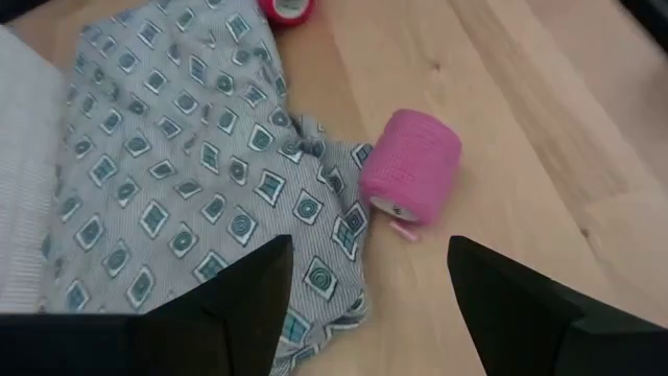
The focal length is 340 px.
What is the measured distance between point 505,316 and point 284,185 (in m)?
0.14

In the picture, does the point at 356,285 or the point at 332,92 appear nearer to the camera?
the point at 356,285

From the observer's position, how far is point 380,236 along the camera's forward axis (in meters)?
0.22

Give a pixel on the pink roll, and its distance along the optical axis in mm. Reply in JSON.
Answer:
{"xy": [412, 168], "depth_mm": 180}

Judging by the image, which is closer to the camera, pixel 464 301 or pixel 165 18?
pixel 464 301

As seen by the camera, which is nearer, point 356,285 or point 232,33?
point 356,285

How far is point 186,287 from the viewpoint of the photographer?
180mm

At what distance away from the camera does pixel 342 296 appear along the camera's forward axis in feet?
0.53

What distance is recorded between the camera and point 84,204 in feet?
0.73

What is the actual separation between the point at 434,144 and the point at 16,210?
0.29m

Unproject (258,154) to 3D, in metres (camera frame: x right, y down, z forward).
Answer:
(-0.051, -0.024, 0.219)

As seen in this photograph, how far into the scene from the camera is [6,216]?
0.23 meters

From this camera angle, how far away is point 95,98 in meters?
0.27

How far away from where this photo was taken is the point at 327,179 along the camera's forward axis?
0.20 m

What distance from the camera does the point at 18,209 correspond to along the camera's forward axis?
24.4cm

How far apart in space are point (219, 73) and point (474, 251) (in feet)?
0.78

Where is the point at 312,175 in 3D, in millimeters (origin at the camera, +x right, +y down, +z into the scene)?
(-14, -9, 201)

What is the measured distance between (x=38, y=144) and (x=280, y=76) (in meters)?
0.22
